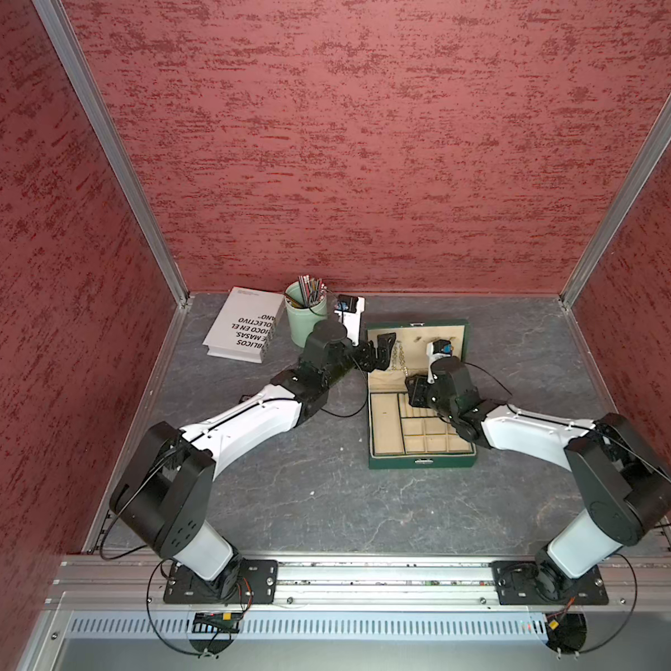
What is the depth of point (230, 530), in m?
0.815
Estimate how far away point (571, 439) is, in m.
0.511
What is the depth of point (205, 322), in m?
1.160
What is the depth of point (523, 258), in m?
1.172
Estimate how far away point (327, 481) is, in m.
0.880
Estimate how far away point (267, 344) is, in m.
1.090
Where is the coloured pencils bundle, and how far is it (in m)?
(312, 291), 1.043 m
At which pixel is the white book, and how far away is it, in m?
(243, 328), 1.093 m
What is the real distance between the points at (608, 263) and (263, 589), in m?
1.129
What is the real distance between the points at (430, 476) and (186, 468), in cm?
58.9
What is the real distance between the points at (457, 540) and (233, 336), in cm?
72.0
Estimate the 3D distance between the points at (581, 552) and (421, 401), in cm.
36.5
